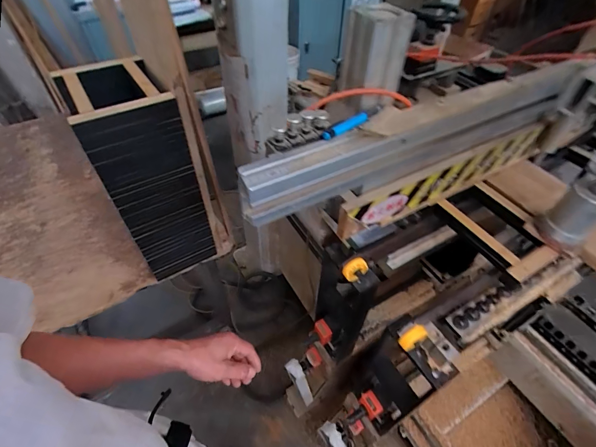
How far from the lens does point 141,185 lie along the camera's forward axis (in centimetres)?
71.2

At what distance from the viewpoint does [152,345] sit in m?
0.487

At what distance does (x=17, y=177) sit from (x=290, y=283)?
4.166ft

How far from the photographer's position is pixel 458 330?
0.628 meters

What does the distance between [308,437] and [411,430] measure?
1.476ft

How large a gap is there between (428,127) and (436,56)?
1.381ft

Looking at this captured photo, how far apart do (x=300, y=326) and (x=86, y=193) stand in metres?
1.091

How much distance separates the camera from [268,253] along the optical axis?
166.1cm

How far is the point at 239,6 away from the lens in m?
1.209

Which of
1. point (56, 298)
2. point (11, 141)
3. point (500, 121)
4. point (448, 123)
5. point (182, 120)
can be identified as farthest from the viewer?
point (11, 141)

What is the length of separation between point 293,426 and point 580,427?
107.6 centimetres

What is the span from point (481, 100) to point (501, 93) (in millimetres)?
42

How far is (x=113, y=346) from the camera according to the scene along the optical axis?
0.469 metres

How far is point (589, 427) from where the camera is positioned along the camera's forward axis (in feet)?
3.841

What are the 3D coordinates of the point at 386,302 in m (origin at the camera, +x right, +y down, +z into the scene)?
(0.287, 0.259, 1.055)

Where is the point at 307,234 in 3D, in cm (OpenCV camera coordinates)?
(3.4, 4.1, 121.2)

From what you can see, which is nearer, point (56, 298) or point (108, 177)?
point (108, 177)

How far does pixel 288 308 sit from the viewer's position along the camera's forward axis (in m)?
1.657

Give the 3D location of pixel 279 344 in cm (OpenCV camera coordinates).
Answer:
(-9.1, 58.5, 156.8)

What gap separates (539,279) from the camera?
0.722 meters

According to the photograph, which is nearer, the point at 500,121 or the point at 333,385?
the point at 500,121

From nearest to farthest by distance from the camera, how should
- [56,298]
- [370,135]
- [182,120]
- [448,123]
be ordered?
[370,135], [448,123], [182,120], [56,298]

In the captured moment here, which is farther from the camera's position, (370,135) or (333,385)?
(333,385)
